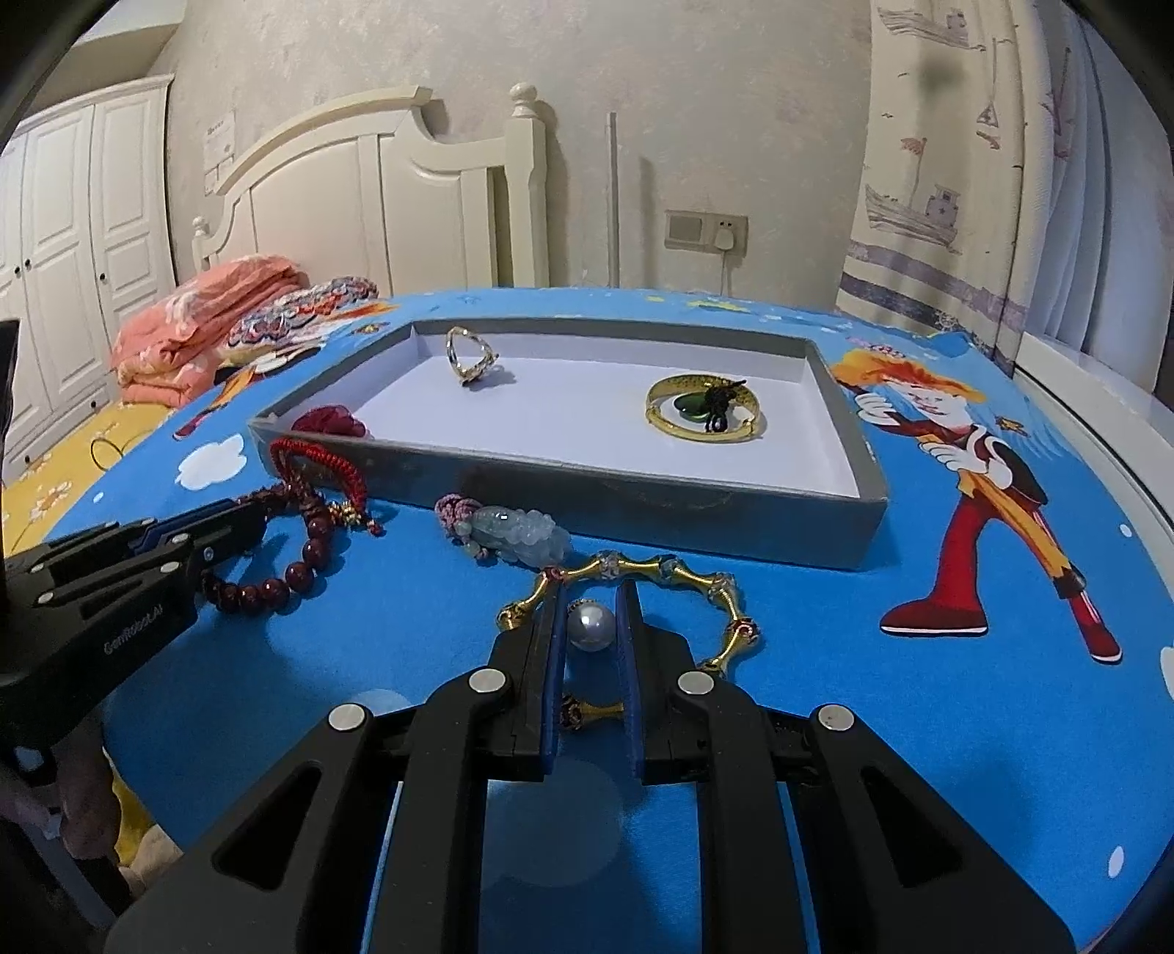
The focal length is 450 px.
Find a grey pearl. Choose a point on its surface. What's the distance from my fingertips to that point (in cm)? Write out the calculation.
Where the fingertips would meet: at (594, 610), depth ≈ 12.9 cm
Grey pearl: at (588, 621), depth ≈ 12.1 cm
Ahead = object depth - fingertip depth = 12.1 - 12.9 = -0.8 cm
Right of the fingertips ≈ -0.2 cm
Down from the fingertips ≈ 0.1 cm
Total distance = √(ahead² + right² + down²) = √((-0.8)² + (-0.2)² + 0.1²) = 0.8 cm
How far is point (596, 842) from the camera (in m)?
0.081
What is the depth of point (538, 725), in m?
0.068
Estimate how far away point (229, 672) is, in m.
0.110
